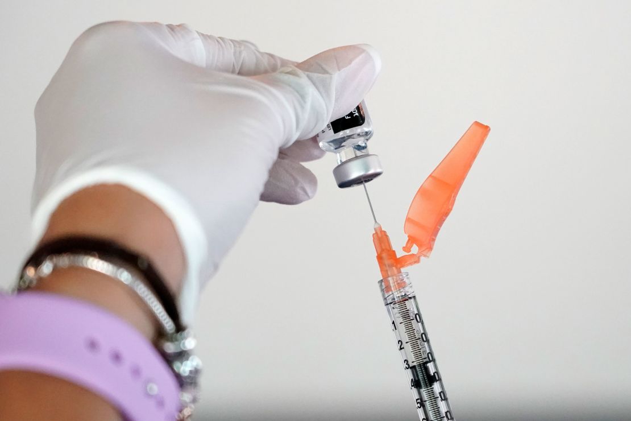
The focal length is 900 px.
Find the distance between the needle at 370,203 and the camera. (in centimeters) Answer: Roughly 26.0 centimeters from the viewpoint.
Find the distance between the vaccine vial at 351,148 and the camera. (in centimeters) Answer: Roughly 26.0 centimeters from the viewpoint.
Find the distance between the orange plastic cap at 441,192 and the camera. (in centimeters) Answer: Roughly 24.1 centimeters from the viewpoint.
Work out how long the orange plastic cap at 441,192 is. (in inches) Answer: Looks like 1.6 inches.
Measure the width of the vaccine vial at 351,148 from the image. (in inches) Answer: Probably around 0.5 inches.
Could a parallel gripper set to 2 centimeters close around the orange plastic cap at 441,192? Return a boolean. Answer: True
